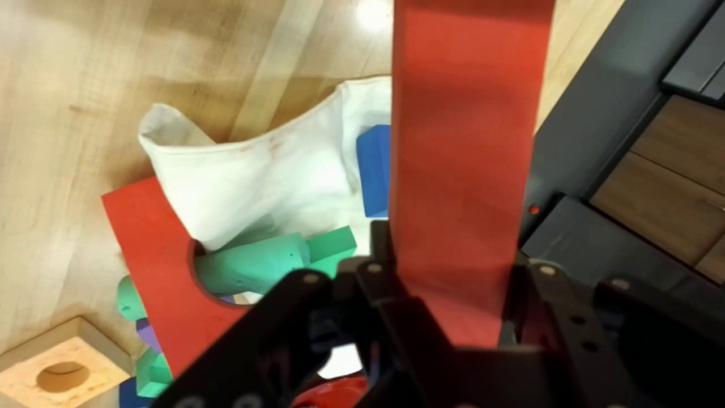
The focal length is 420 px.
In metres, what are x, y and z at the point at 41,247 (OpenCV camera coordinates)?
(-0.242, 0.032, 0.312)

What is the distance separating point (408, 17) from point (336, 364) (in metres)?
0.49

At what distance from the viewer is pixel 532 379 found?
87 mm

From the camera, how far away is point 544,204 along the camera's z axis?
2518 millimetres

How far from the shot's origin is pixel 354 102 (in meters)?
0.36

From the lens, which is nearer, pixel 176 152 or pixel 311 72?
pixel 176 152

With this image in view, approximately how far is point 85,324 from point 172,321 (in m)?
0.13

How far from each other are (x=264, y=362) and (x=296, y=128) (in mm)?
267

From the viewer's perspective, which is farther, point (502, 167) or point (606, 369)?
point (502, 167)

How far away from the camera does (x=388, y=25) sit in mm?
346

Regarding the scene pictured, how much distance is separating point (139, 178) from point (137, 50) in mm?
95

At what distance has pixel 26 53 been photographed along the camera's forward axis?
24.9cm

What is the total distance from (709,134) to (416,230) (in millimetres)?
2610

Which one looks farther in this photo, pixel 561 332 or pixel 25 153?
pixel 25 153

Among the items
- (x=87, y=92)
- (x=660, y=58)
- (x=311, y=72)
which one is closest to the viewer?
(x=87, y=92)

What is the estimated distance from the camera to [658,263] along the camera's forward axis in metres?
2.10

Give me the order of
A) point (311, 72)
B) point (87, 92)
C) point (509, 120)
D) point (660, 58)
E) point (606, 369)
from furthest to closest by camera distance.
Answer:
point (660, 58)
point (311, 72)
point (87, 92)
point (509, 120)
point (606, 369)

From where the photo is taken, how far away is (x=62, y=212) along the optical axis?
0.30 metres

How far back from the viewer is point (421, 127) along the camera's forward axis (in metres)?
0.11

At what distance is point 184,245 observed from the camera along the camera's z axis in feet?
0.98

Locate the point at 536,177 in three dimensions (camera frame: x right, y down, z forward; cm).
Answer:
(98.3, -15.0, 235.3)

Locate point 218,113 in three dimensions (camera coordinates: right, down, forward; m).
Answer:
(-0.110, -0.069, 0.318)

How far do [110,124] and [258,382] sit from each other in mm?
273
